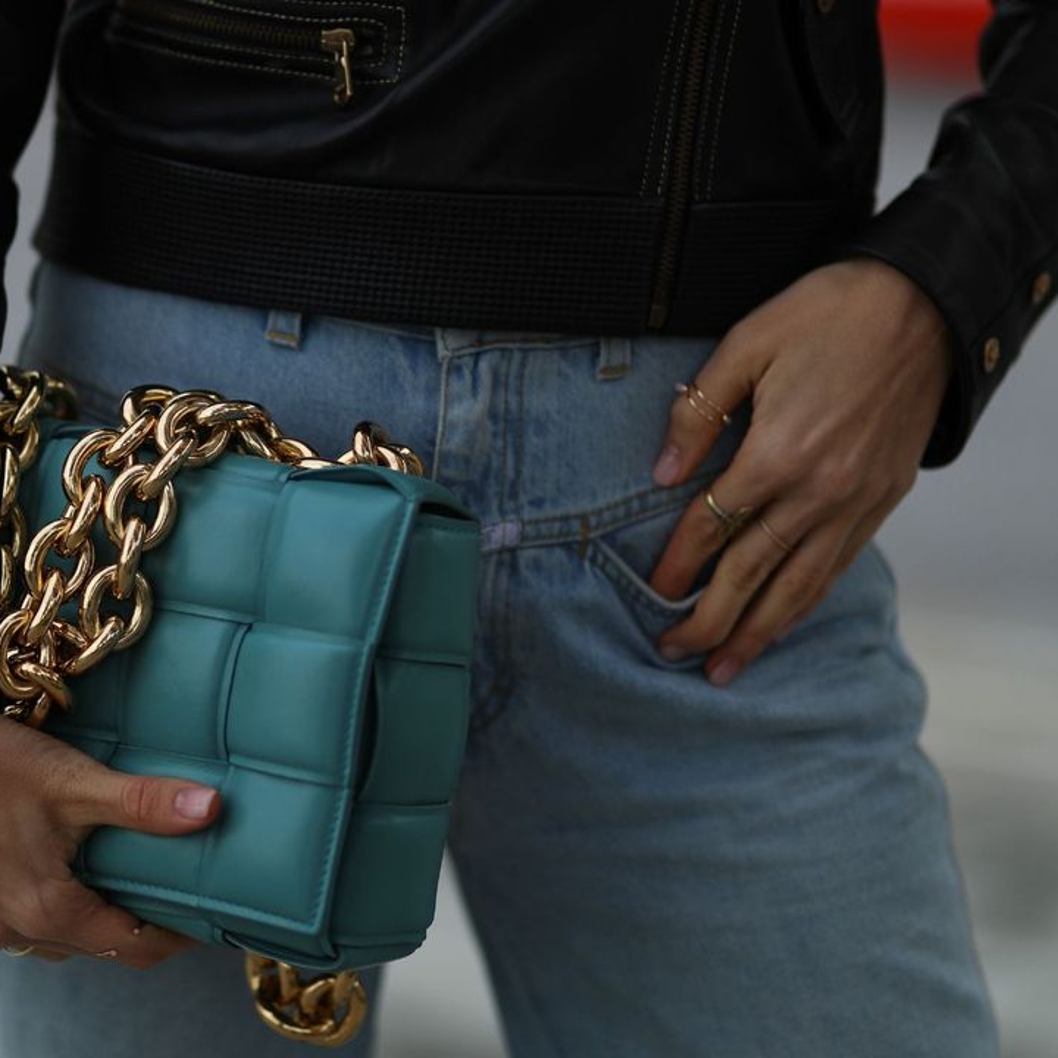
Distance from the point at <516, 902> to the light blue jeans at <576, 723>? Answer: Approximately 10.2 cm.
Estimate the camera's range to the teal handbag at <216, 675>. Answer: Approximately 118.6 cm.
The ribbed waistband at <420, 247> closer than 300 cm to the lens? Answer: Yes.
